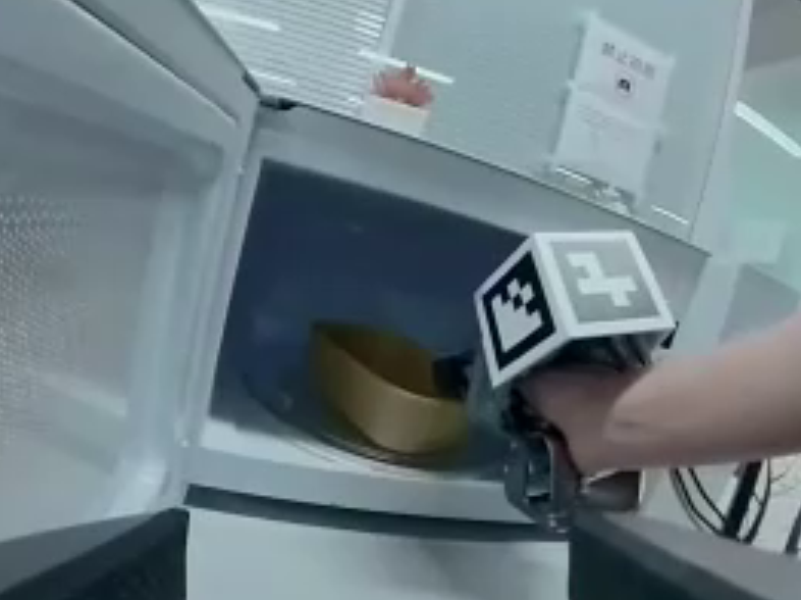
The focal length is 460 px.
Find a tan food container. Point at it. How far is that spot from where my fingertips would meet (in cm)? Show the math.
Where the fingertips would meet: pixel (405, 508), depth ≈ 11.0 cm
Tan food container: pixel (380, 384), depth ≈ 32.2 cm
Ahead = object depth - fingertip depth = 32.2 - 11.0 = 21.2 cm
Right of the fingertips ≈ -0.3 cm
Down from the fingertips ≈ 0.9 cm
Straight-line distance = √(ahead² + right² + down²) = √(21.2² + (-0.3)² + 0.9²) = 21.2 cm
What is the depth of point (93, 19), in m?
0.08
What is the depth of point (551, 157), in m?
1.21
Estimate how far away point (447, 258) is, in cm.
55.5
